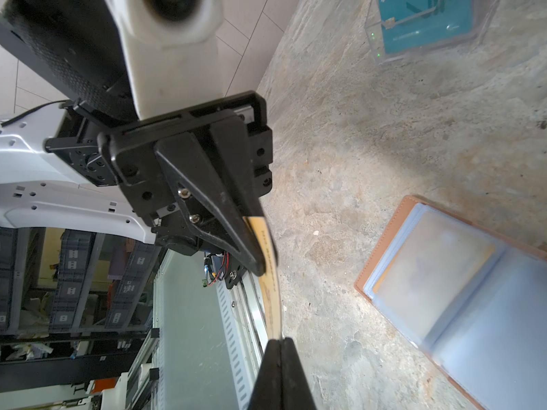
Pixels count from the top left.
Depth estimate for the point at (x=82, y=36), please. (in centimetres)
14.3
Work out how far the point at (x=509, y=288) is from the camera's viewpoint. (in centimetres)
15.1
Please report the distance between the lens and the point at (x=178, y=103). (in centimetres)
13.4
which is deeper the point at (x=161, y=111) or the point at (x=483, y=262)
point at (x=483, y=262)
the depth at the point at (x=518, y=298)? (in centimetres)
14.6
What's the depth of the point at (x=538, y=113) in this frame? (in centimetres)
17.2
